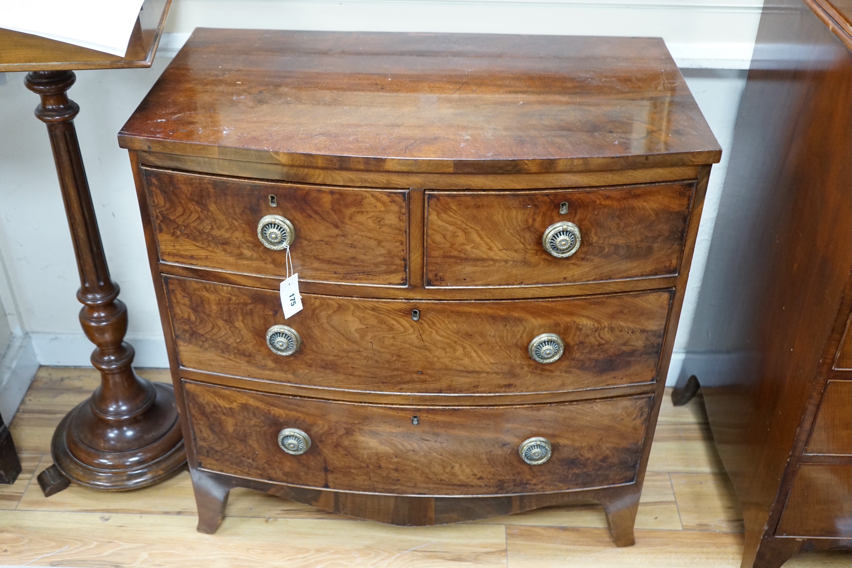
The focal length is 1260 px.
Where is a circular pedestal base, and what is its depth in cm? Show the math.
Location: (127, 461)
Edge pixels: (54, 462), (182, 437)
Size in pixels = sqrt((182 - 54)^2 + (462 - 437)^2) = 130 px
Actual size ≈ 25.3 cm
Distance = focal length * actual size / size in pixels = 1260 * 25.3 / 130 = 245.2 cm
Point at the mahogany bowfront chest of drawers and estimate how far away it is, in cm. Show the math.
Location: (422, 263)
Edge pixels: (149, 246), (686, 280)
Size in pixels = sqrt((686 - 149)^2 + (280 - 246)^2) = 538 px
Actual size ≈ 86.1 cm
Distance = focal length * actual size / size in pixels = 1260 * 86.1 / 538 = 201.6 cm
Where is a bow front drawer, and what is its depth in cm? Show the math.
Location: (421, 342)
Edge pixels: (176, 335), (659, 348)
Size in pixels = sqrt((659 - 176)^2 + (348 - 335)^2) = 483 px
Actual size ≈ 78.6 cm
Distance = focal length * actual size / size in pixels = 1260 * 78.6 / 483 = 205.0 cm
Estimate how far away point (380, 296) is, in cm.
198.3
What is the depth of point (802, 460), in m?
2.103
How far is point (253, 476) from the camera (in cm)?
225.2
